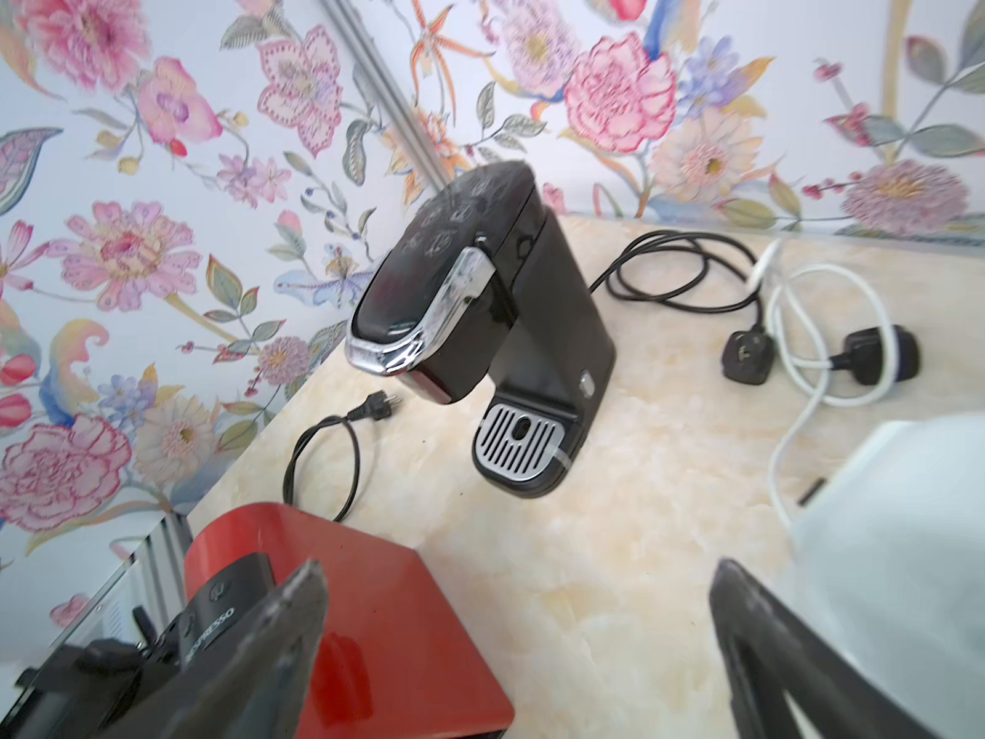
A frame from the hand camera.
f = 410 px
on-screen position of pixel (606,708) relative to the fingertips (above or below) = below
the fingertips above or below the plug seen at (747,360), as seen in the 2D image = below
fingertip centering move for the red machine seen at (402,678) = 0.075 metres left, 0.203 metres down
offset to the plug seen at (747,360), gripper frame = 0.209 metres right, 0.087 metres down, 0.278 metres forward
